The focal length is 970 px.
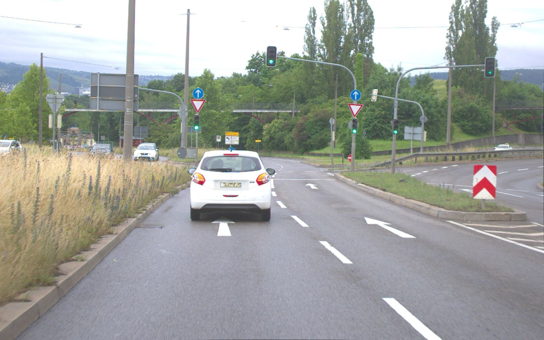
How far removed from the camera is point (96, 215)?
14.5 metres

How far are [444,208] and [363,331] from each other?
14319 mm

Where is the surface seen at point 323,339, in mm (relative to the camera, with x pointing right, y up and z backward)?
(433, -1383, -7831)

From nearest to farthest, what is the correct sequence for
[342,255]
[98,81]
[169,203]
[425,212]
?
[342,255] → [425,212] → [169,203] → [98,81]

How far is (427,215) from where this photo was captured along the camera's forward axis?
21983 millimetres

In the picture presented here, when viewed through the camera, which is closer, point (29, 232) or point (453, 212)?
point (29, 232)

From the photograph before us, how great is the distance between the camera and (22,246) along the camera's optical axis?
9887 millimetres

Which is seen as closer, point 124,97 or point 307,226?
point 307,226

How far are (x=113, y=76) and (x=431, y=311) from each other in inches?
1297

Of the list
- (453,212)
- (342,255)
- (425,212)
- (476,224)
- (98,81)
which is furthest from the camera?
(98,81)

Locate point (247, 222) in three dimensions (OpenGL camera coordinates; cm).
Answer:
(-45, -110, -1920)

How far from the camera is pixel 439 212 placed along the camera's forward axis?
2251 cm

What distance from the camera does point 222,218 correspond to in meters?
20.2

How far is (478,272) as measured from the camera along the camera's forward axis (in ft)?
39.9

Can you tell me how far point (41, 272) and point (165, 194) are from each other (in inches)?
674

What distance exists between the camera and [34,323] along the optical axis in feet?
26.5

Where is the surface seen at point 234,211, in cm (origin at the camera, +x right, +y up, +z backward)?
(-72, -91, -1979)

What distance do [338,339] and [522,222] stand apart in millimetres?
13476

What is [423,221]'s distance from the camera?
2026cm

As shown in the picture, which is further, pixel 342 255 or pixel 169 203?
pixel 169 203

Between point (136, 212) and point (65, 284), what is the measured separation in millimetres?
9345

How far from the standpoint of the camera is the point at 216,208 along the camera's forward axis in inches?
749

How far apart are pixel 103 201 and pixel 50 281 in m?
6.96
